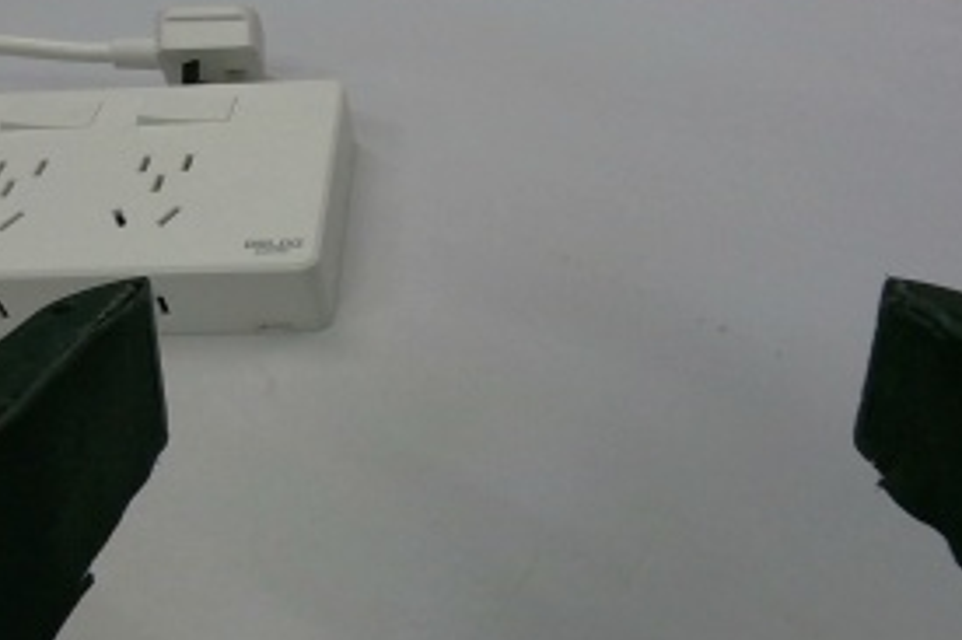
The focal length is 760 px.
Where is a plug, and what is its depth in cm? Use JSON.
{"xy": [211, 40], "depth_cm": 25.8}
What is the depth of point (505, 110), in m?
0.273
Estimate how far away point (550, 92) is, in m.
0.279
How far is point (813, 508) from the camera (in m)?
0.161
